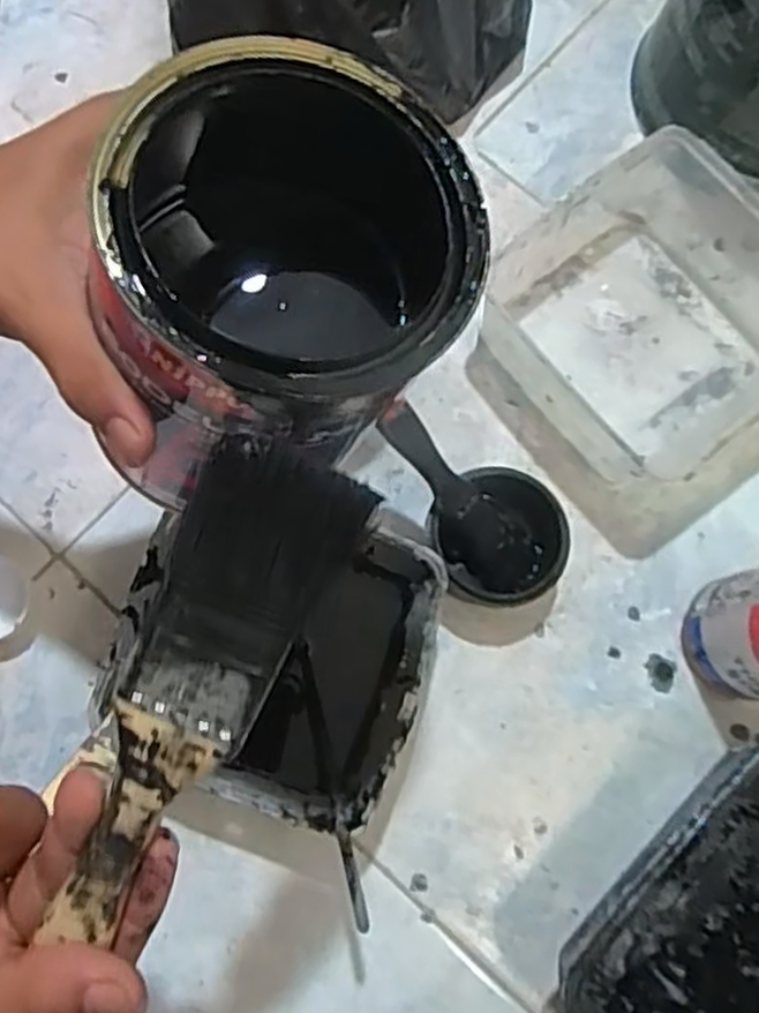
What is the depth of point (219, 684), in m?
0.216
